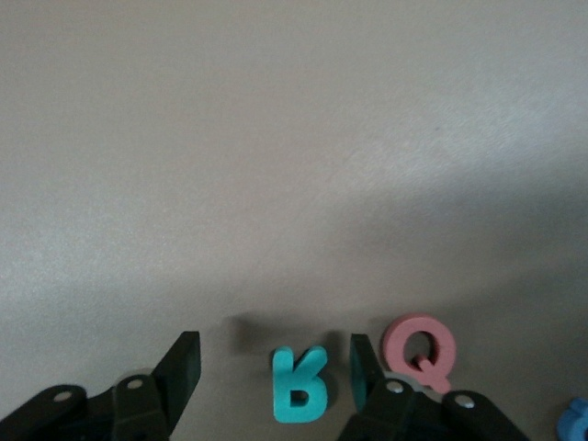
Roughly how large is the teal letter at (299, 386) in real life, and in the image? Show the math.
Real size ~ 2.8 cm
Endpoints: (299, 360), (299, 422)
Apparent size = 422 - 360 = 62 px
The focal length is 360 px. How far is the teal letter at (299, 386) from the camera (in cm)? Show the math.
Distance = focal length * real size / apparent size = 360 * 2.8 / 62 = 16.3 cm
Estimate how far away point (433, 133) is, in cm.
17.4
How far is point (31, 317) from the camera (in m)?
0.174
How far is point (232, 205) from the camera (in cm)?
17.5
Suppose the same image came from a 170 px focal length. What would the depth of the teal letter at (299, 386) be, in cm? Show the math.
Distance = focal length * real size / apparent size = 170 * 2.8 / 62 = 7.7 cm
